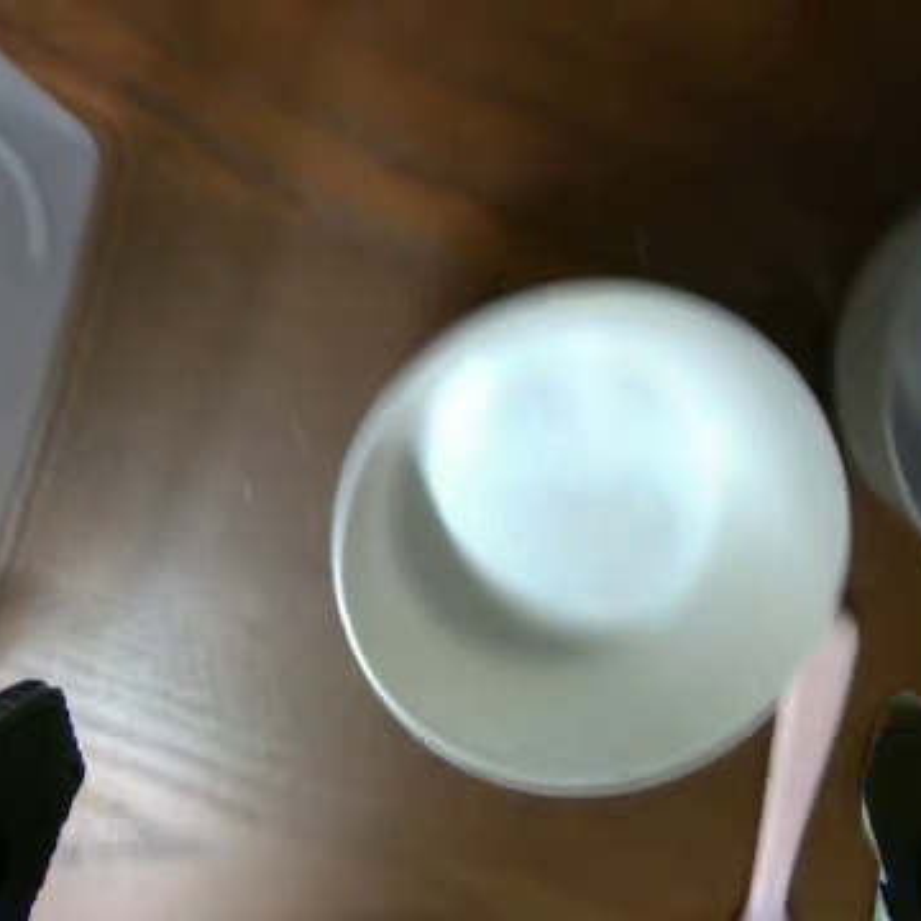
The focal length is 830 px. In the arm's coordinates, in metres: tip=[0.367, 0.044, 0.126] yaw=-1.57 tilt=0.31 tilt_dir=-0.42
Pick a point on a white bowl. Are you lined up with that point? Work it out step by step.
White bowl: at (594, 564)
Going straight down, the gripper lands at: (399, 520)
Gap right in the image ≈ 0.056 m
Gap up in the image ≈ -0.017 m
Image right, in the arm's axes = (cos(yaw), sin(yaw)) = (cos(-1.57), sin(-1.57)) = (0.001, -1.000)
Image up, in the arm's axes = (-sin(yaw), cos(yaw)) = (1.000, 0.001)
Move = gap right · image right + gap up · image up = 0.056 · (0.001, -1.000) + (-0.017) · (1.000, 0.001) = (-0.017, -0.056) m
Goal = tip + move = (0.367, 0.044) + (-0.017, -0.056) = (0.350, -0.012) m
Distance to move = √((-0.017)² + (-0.056)²) = 0.059 m
Lined up (within 0.02 m)? 0.059 ≥ 0.02, so no
